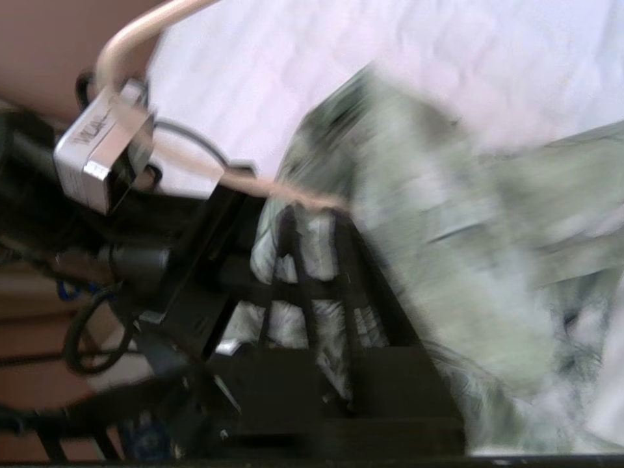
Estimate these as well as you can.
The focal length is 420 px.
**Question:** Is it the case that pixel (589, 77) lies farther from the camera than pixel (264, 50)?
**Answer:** No.

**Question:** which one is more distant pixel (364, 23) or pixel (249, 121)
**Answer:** It would be pixel (249, 121).

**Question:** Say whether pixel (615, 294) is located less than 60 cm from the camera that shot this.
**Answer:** Yes.

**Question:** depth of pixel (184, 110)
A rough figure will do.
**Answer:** 73 cm from the camera.

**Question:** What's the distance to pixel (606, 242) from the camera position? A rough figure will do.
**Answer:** It's roughly 38 cm from the lens.

